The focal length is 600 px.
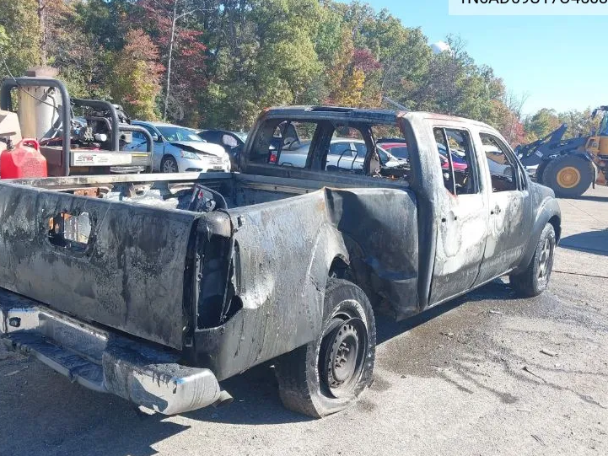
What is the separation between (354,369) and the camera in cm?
413

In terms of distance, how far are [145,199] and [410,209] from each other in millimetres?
2128

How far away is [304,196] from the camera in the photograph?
11.8 ft

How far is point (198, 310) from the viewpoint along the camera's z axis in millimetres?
2911

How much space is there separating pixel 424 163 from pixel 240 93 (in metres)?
28.3

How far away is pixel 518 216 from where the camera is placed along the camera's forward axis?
237 inches

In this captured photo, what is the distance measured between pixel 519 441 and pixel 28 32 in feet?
87.0

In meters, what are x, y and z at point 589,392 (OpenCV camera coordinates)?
(2.13, 1.23, 4.54)

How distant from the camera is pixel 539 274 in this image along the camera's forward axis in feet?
23.0

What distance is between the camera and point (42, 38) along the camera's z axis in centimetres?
2488

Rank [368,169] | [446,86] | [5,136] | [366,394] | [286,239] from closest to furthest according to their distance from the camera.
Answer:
[286,239] → [366,394] → [368,169] → [5,136] → [446,86]

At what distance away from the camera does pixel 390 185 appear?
4708 mm

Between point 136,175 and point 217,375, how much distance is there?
252cm

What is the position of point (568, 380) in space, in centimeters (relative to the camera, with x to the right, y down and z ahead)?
(206, 119, 472)

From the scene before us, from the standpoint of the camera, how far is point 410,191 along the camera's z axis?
176 inches

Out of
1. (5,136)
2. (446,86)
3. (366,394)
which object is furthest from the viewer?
(446,86)

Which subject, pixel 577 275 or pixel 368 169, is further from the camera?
pixel 577 275

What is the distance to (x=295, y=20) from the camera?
32047mm

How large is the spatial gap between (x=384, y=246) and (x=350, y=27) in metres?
43.2

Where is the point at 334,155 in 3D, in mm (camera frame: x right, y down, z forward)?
(291, -696, 5815)

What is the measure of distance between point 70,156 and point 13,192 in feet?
10.6

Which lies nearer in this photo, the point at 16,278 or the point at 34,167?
the point at 16,278

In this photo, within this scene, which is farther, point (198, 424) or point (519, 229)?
point (519, 229)
